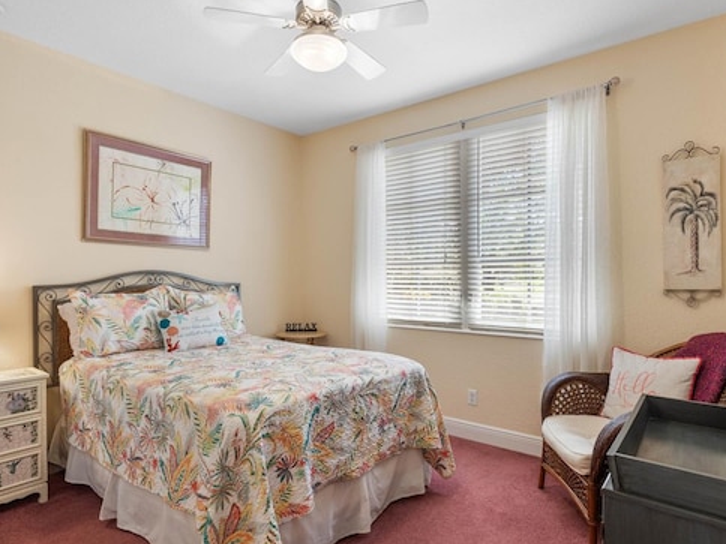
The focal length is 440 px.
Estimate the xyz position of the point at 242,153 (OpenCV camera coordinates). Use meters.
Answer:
(-1.14, -1.12, 4.13)

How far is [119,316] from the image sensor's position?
282 centimetres

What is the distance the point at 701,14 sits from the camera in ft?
8.28

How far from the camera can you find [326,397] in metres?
2.00

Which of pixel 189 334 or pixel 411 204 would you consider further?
pixel 411 204

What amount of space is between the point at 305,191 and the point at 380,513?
328cm

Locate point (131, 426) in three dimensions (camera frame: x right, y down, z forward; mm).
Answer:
(-1116, 743, 2084)

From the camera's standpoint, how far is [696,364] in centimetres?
221

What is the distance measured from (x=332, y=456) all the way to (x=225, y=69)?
2.74 meters

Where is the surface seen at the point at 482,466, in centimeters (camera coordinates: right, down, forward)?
(81, 132, 295)

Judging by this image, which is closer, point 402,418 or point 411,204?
point 402,418

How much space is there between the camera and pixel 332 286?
4426 millimetres

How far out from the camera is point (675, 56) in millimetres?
2673

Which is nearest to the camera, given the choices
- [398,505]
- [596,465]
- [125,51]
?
[596,465]

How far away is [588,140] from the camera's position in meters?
2.90

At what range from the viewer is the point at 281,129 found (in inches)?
177

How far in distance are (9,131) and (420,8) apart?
260cm

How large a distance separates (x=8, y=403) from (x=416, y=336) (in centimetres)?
280

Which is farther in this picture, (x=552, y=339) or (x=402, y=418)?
(x=552, y=339)

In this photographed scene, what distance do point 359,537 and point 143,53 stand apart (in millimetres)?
3246

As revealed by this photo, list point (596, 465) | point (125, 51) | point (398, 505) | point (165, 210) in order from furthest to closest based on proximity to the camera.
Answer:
point (165, 210), point (125, 51), point (398, 505), point (596, 465)

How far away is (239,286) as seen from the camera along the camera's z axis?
408 cm

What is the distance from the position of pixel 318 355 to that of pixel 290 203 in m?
2.33
